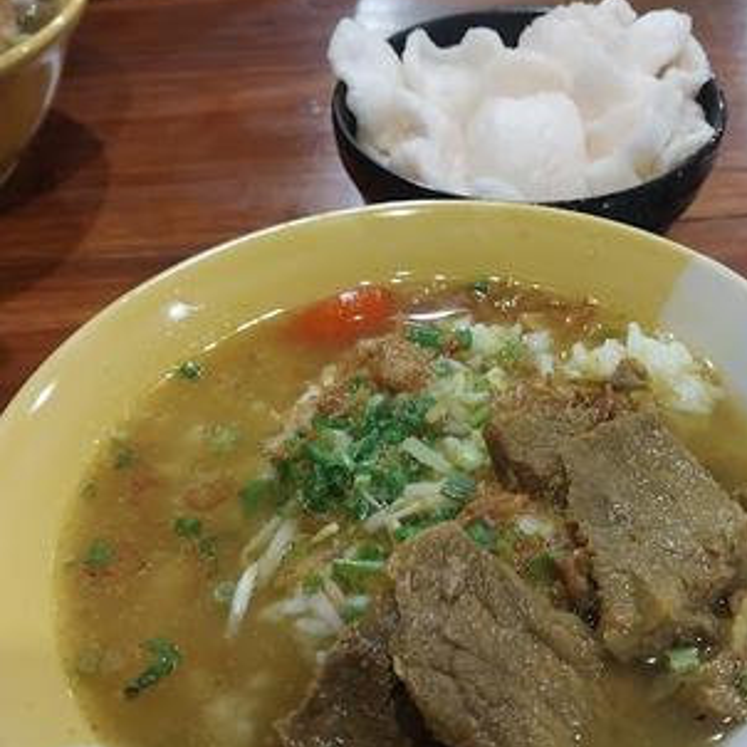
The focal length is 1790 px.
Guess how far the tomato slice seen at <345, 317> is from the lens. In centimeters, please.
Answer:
48.4 cm.
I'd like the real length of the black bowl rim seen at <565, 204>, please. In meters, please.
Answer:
0.118 m.
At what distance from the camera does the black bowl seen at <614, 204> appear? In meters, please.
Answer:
0.508 m.
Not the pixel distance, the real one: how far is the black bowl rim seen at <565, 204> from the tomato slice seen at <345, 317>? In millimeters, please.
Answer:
71 mm.
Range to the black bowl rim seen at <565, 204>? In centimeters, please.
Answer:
50.3 cm.
